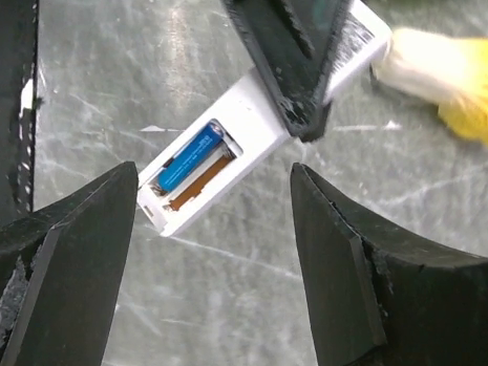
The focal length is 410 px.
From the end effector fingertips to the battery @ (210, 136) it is 5.4 cm.
